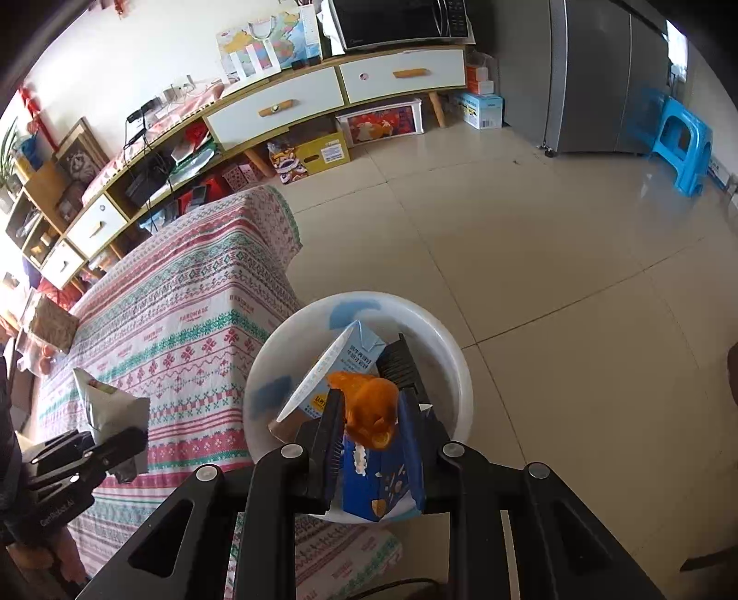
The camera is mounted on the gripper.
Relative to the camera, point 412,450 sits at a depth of 0.08 meters.
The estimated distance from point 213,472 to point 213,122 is 1.09 meters.
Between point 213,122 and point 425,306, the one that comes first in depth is point 425,306.
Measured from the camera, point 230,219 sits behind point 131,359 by 0.09 meters.
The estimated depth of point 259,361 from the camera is 0.24 meters.
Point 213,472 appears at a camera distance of 0.06 meters.
